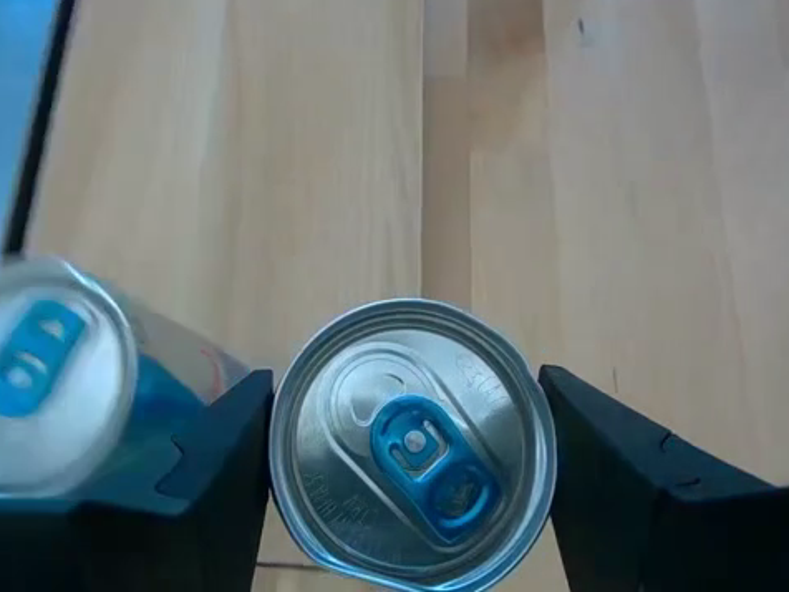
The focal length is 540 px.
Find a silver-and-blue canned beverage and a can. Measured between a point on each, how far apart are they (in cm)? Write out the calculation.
Silver-and-blue canned beverage: at (62, 378), depth ≈ 11.0 cm
Can: at (413, 451), depth ≈ 9.1 cm
Gap in the image plane ≈ 7.0 cm
Depth gap = 11.0 - 9.1 = 1.9 cm
Total distance = √(gap in the image plane² + depth gap²) = √(7.0² + 1.9²) = 7.3 cm
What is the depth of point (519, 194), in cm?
30.7
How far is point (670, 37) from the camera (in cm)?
32.9
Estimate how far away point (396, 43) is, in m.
0.287
